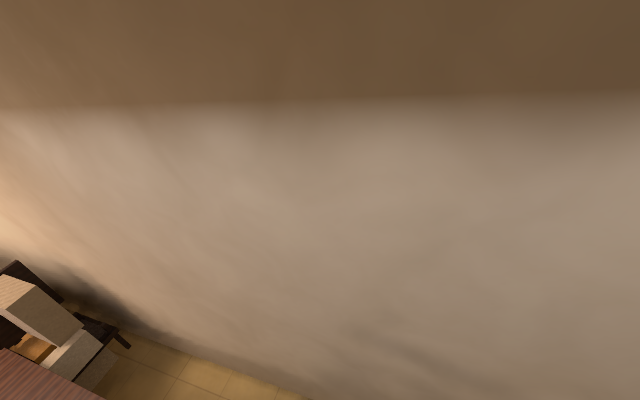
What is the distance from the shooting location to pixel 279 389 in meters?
2.271

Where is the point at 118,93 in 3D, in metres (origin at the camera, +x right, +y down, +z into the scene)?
(-0.624, -0.330, 0.878)

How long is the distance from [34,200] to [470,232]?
220.9 centimetres

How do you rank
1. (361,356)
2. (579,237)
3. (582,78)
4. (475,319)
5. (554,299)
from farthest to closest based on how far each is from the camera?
1. (361,356)
2. (475,319)
3. (554,299)
4. (579,237)
5. (582,78)

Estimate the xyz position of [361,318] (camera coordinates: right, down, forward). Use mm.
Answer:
(177, 506, 1211)

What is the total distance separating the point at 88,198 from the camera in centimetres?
137.9

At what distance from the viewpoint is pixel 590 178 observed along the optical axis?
0.578m

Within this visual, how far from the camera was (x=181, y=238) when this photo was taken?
1312 millimetres

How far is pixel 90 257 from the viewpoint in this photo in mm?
1895

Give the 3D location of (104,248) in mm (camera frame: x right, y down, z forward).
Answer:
(-1300, 293, 1711)

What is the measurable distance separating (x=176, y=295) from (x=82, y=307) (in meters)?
1.978

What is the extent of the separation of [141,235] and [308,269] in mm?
917

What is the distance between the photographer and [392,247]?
0.888 m

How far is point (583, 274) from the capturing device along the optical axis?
2.360ft

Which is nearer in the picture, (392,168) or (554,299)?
(392,168)

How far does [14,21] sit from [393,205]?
123.6cm

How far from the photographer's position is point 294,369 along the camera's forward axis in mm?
1898

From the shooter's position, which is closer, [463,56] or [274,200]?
[463,56]

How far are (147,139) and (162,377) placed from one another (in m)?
2.447

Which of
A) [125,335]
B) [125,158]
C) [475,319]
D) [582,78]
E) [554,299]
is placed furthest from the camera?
[125,335]

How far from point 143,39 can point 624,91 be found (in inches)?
40.39

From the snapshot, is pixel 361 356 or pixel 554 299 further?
pixel 361 356

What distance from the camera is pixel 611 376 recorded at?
91.3 cm
